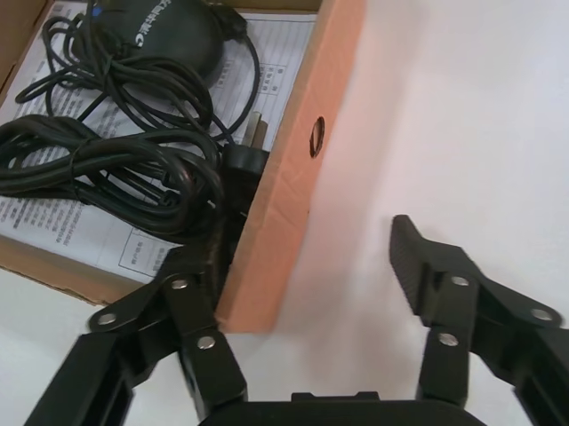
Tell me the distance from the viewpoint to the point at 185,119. ~191 millimetres
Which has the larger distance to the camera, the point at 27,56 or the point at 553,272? the point at 27,56
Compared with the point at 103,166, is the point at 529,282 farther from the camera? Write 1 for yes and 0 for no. 0
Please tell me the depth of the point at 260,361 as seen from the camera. ~173 millimetres
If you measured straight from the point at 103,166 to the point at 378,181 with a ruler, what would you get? ~131 millimetres
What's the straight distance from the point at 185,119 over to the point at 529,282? ~167 millimetres
